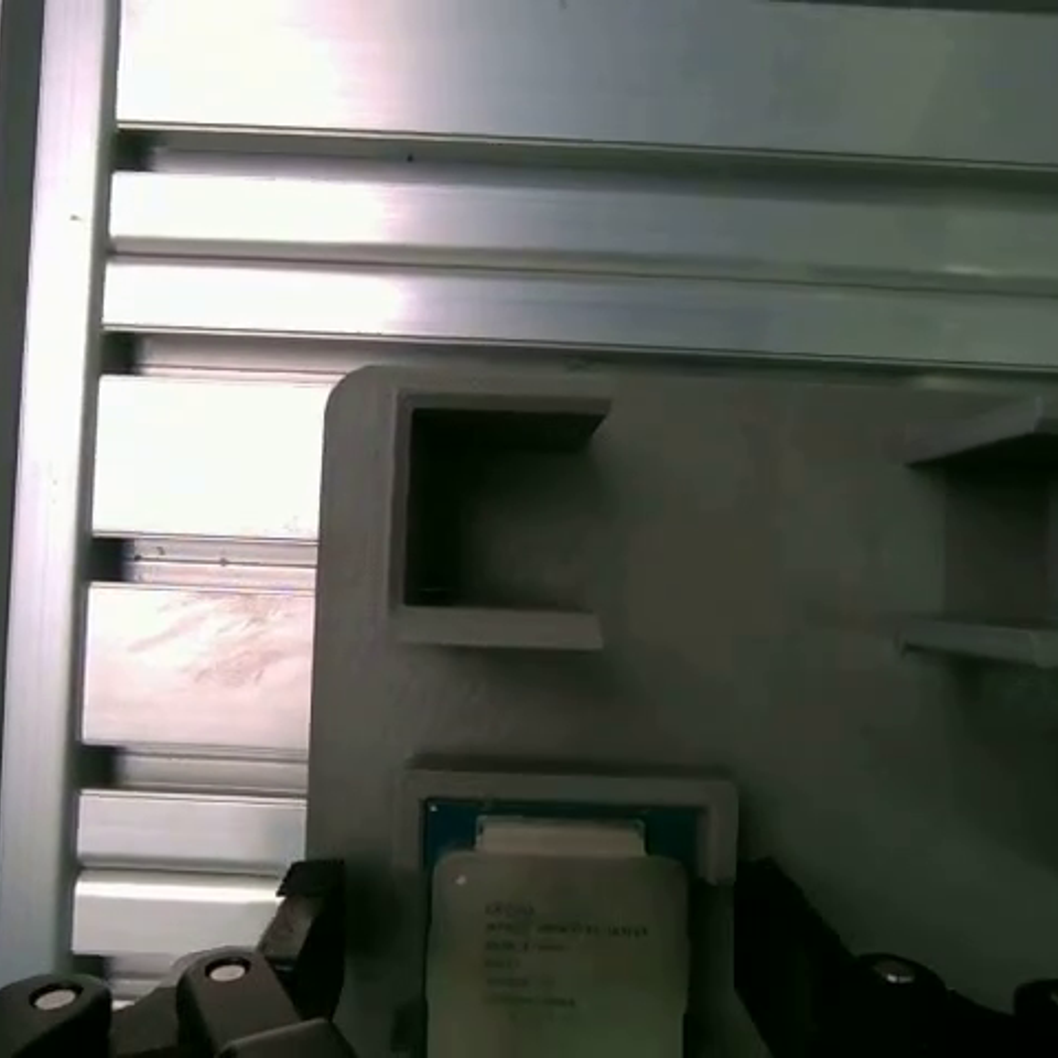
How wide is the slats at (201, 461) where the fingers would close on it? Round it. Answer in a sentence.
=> Side to side, the width of the slats at (201, 461) is about 1 in.
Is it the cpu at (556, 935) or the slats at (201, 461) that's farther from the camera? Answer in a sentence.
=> Of the cpu at (556, 935) and the slats at (201, 461), the one sitting further away is the slats.
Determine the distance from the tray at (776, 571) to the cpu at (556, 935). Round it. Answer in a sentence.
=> In the real scene, the tray at (776, 571) and the cpu at (556, 935) are separated by 3 in, point to point.
